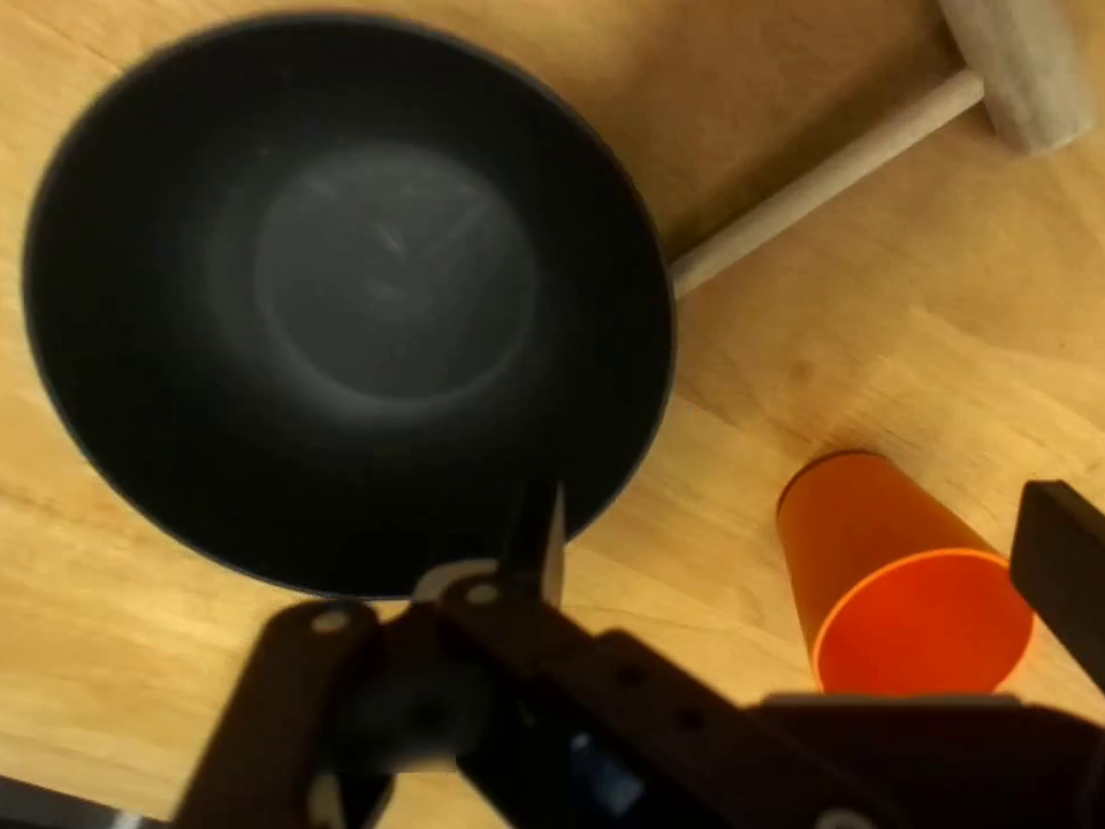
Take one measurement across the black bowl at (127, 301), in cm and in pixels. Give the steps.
Actual span ≈ 16.9 cm
Opposite edges: (56, 408), (636, 191)
Span in the image = √((636 - 56)² + (408 - 191)²) = 619 px
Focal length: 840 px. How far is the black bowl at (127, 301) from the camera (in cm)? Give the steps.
Distance = focal length · actual span / span in the image = 840 · 16.9 / 619 = 22.9 cm
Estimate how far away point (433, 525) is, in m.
0.288
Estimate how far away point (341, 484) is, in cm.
29.1
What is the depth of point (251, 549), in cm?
26.4
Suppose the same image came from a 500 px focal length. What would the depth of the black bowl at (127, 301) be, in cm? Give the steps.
Distance = focal length · actual span / span in the image = 500 · 16.9 / 619 = 13.7 cm
